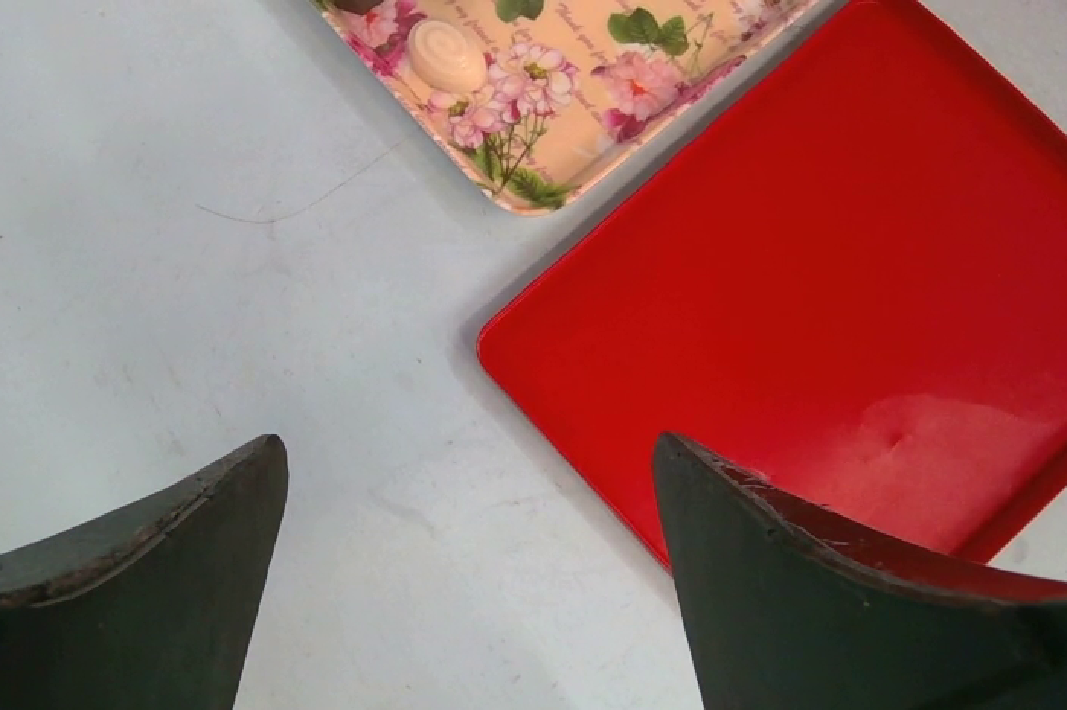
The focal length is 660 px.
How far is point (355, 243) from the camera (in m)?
0.29
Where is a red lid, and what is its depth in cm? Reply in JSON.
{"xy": [836, 305], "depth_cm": 27.5}
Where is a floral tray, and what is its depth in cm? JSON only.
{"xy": [601, 64], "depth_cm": 29.2}
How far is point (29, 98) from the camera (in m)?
0.30
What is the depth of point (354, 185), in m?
0.29
